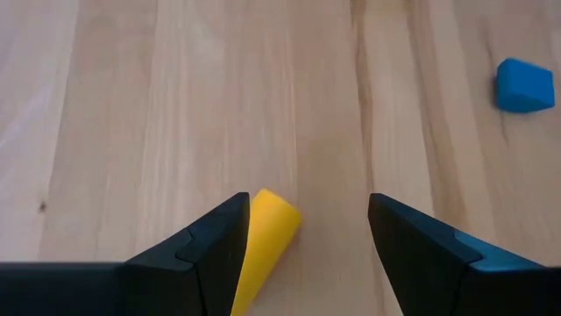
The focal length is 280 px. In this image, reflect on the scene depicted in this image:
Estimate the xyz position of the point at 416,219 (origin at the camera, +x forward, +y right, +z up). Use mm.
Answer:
(81, 38, -17)

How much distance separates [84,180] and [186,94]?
0.250ft

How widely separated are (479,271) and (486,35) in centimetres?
25.9

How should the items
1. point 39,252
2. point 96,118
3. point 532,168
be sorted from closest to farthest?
point 39,252 < point 96,118 < point 532,168

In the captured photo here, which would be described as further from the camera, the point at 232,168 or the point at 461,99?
the point at 461,99

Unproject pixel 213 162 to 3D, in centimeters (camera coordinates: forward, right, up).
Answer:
(17.3, -4.2, -0.1)

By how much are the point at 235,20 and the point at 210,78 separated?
4.9 cm

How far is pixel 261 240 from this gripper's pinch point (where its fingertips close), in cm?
4.2

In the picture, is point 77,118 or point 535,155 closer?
point 77,118

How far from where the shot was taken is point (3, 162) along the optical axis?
0.153 m

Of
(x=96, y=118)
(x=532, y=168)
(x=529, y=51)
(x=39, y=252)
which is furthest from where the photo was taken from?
(x=529, y=51)

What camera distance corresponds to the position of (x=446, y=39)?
22.8 cm

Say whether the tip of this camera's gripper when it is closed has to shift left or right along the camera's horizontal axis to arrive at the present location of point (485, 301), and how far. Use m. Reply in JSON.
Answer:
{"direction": "right", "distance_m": 0.028}

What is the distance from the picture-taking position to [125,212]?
15.8 centimetres

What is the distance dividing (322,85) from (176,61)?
9.8 centimetres

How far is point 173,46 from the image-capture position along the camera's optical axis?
18.6 centimetres

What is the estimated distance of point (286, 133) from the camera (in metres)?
0.185

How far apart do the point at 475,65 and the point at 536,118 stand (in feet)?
0.212

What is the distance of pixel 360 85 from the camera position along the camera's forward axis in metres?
0.204

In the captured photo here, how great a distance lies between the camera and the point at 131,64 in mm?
178

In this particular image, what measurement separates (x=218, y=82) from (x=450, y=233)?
15.8 centimetres

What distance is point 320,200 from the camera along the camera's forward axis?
179 millimetres

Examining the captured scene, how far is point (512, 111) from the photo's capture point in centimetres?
21.6

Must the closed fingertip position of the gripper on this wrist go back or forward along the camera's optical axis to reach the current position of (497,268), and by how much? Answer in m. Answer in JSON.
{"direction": "back", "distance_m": 0.055}

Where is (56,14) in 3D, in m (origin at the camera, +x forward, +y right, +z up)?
(0.177, -0.143, 0.092)

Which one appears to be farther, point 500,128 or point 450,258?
point 500,128

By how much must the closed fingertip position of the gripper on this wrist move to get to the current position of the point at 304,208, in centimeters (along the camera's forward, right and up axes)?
(6.6, 0.3, -1.0)
